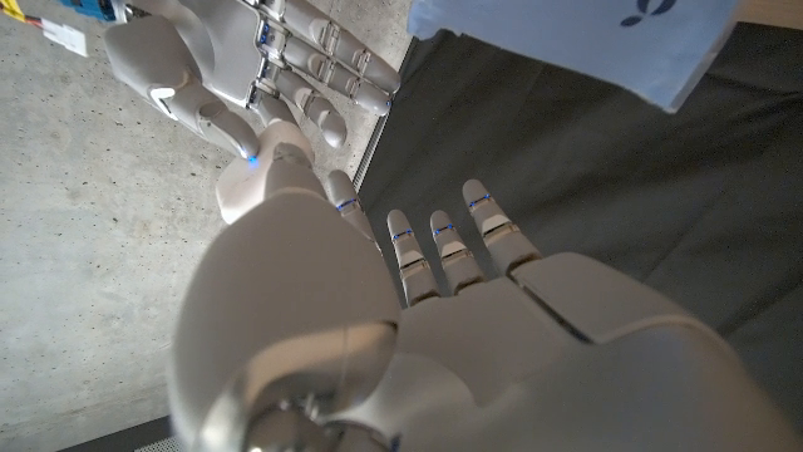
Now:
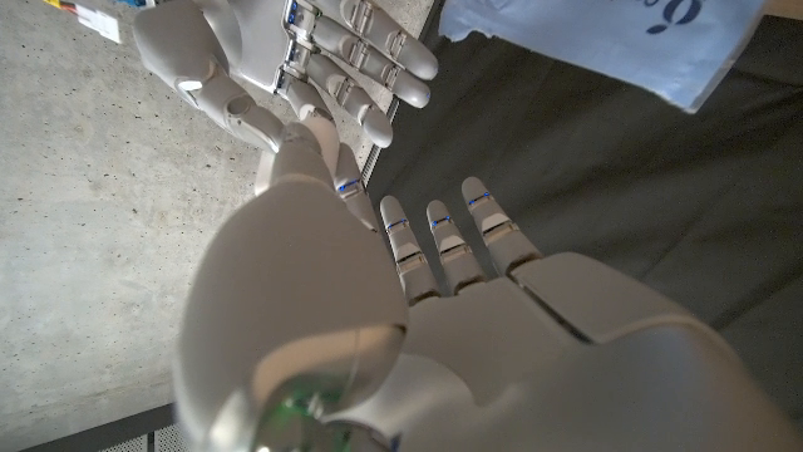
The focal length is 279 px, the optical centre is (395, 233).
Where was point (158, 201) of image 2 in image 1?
[140, 210]
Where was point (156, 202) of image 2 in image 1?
[138, 211]
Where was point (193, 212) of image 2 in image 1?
[178, 222]
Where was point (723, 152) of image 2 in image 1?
[711, 161]
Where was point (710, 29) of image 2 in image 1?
[689, 19]
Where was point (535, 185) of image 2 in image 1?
[524, 194]
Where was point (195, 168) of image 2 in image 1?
[179, 177]
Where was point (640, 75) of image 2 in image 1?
[615, 72]
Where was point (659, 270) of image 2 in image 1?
[650, 282]
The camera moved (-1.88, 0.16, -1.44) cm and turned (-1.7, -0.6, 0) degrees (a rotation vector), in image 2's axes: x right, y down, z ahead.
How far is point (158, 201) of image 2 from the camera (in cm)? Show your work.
In image 1: (140, 210)
Lens distortion: small
Corrected for the turn = (140, 210) rotated by (1.7, 0.6, 0) degrees = (145, 202)
Shift in x = 145 − 158 = -13 px
Pixels from centre = 145 − 395 = -250 px
Depth = (focal length × move right − pixels from centre × move ahead) ÷ shift = (279 × (-1.88) − (-250) × (-1.44)) ÷ (-13) = (-524.52 − 360) ÷ (-13) = -884.52 ÷ (-13) = 68.0 cm
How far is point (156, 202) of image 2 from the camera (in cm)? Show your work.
In image 1: (138, 211)
Lens distortion: small
Corrected for the turn = (138, 211) rotated by (1.7, 0.6, 0) degrees = (143, 203)
Shift in x = 143 − 156 = -13 px
Pixels from centre = 143 − 395 = -252 px
Depth = (focal length × move right − pixels from centre × move ahead) ÷ shift = (279 × (-1.88) − (-252) × (-1.44)) ÷ (-13) = (-524.52 − 362.88) ÷ (-13) = -887.4 ÷ (-13) = 68.3 cm
